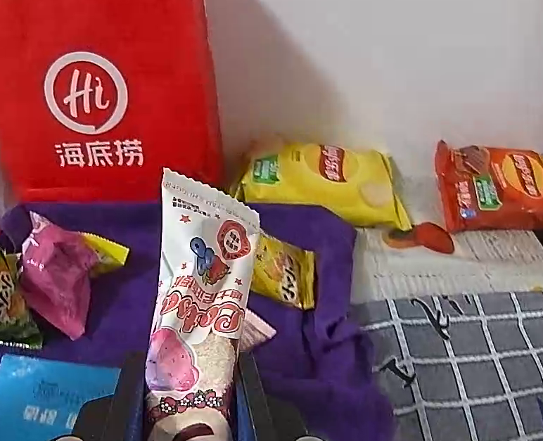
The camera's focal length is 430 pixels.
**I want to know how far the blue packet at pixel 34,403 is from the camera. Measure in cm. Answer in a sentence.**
The estimated depth of the blue packet at pixel 34,403 from the camera is 20.6 cm.

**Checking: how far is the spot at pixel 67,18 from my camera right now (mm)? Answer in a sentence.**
The distance between the lens and the spot at pixel 67,18 is 316 mm.

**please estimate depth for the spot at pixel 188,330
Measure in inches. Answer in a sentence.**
The spot at pixel 188,330 sits 4.3 in from the camera.

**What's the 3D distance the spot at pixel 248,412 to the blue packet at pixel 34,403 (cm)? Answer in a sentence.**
Between the spot at pixel 248,412 and the blue packet at pixel 34,403, the distance is 18.7 cm.

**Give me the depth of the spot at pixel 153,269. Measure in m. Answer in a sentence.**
From the lens, the spot at pixel 153,269 is about 0.388 m away.

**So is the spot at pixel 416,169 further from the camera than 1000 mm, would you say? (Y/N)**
N

